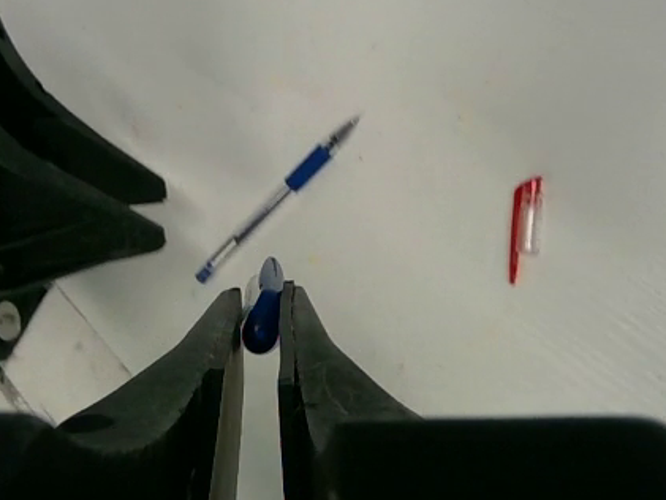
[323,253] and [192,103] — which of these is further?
[192,103]

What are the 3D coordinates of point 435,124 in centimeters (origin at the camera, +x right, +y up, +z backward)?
(5.2, 6.4, -32.1)

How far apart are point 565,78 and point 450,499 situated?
295mm

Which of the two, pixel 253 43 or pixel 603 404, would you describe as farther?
pixel 253 43

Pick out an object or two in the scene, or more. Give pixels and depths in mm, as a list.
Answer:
- red cap [524, 228]: 299 mm
- pen [280, 198]: 360 mm
- small blue-and-white cap [264, 309]: 136 mm

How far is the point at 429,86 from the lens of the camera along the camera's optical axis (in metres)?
0.322

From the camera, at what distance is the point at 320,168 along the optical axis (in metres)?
0.348

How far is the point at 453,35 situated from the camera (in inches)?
12.48

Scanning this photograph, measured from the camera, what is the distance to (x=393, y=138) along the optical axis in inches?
13.00

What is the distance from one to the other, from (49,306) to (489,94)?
13.18 inches

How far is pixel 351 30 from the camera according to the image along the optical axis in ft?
1.123

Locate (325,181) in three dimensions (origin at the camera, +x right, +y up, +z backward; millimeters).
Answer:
(-5, 38, -348)

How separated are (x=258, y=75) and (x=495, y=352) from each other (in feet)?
0.673

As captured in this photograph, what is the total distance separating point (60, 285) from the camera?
44.0 cm

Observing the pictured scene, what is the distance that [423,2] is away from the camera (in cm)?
32.4

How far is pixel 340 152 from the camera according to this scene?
1.128 ft
